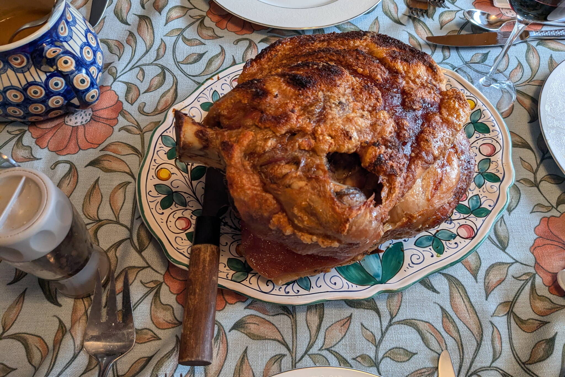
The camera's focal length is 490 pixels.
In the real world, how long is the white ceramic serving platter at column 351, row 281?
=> Approximately 0.391 m.
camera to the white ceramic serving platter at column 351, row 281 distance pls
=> Approximately 0.498 m.
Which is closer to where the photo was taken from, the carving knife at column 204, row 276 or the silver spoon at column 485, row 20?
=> The carving knife.
